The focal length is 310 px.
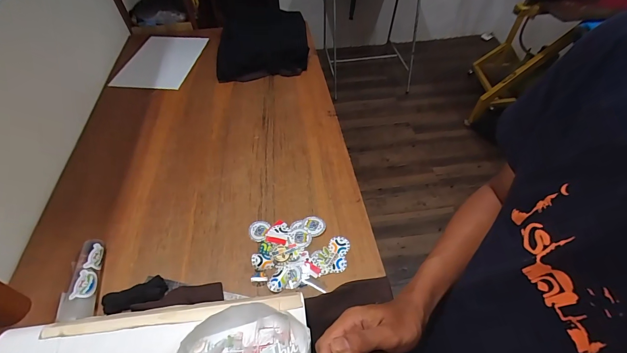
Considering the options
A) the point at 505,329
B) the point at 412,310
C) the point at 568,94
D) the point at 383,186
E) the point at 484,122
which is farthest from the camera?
the point at 484,122

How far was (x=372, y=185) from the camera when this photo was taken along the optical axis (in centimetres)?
187.6

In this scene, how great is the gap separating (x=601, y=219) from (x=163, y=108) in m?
1.270

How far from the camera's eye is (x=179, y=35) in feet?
4.768

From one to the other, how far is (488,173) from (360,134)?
85.3cm

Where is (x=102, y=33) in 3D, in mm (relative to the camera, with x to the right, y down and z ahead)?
(-940, -640, 1363)

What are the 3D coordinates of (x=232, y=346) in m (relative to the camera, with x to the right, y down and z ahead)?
(-0.127, 0.267, 0.479)

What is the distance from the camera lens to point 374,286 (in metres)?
0.711

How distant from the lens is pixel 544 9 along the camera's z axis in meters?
1.670

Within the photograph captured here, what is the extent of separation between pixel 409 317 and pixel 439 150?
76.81 inches

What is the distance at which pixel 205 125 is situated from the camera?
41.28 inches

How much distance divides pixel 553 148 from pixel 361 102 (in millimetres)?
2179

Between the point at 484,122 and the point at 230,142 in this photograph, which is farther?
the point at 484,122

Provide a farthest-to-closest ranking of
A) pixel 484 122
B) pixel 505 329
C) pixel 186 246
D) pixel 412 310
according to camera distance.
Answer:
pixel 484 122
pixel 186 246
pixel 412 310
pixel 505 329

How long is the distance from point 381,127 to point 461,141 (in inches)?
21.82

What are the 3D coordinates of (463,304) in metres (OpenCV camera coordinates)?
(0.173, 0.148, 0.351)

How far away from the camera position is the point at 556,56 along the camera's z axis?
1980 mm

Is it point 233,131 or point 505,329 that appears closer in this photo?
point 505,329

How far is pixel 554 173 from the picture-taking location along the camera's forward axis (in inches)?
10.48

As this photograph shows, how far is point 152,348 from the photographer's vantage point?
1.593 feet

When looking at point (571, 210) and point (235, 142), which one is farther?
point (235, 142)

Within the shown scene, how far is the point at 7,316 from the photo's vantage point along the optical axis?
648 mm

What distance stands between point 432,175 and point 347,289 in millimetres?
1481
